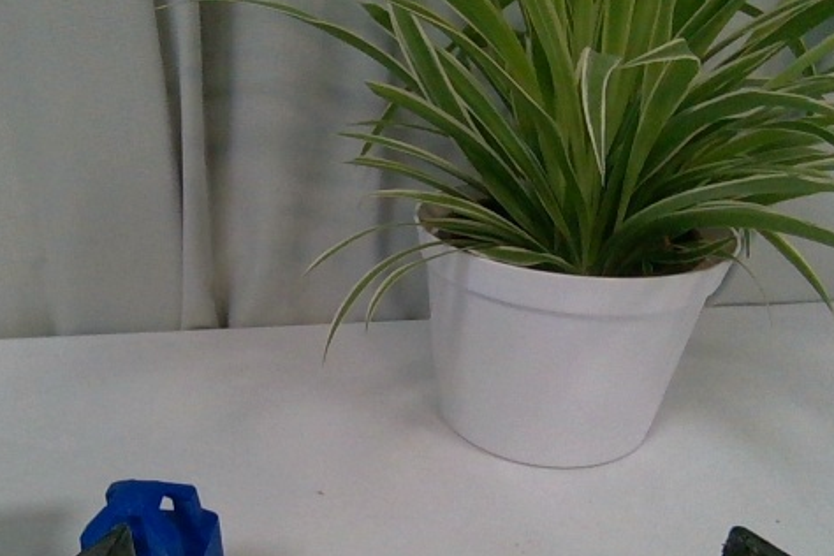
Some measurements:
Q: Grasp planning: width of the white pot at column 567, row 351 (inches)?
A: 5.5 in
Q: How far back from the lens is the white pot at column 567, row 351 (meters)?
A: 0.369 m
